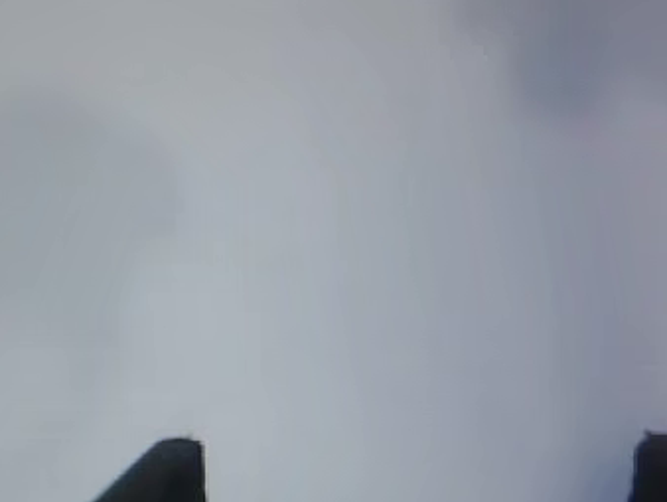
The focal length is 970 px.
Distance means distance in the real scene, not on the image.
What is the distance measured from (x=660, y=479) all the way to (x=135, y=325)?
228mm

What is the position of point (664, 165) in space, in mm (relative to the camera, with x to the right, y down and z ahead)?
(102, -26, 293)

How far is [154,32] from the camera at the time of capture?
0.303 meters

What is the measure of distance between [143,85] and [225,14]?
3.4 cm

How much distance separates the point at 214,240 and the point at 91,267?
39 millimetres

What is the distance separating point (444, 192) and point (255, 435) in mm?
97

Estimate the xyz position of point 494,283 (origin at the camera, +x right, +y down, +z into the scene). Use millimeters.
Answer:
(50, 10, 300)

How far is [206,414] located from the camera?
1.020 ft

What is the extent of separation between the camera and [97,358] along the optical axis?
1.024 ft

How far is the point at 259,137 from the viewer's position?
0.303 metres

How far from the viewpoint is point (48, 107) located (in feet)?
1.008

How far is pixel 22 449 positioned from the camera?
0.316m

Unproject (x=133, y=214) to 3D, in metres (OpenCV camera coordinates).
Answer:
(-0.062, -0.011, 0.308)

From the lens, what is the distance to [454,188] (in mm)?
299

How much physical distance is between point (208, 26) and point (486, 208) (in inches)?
4.02

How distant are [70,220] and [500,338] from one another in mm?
139

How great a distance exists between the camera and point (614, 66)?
0.292 meters

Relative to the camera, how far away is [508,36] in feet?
0.966
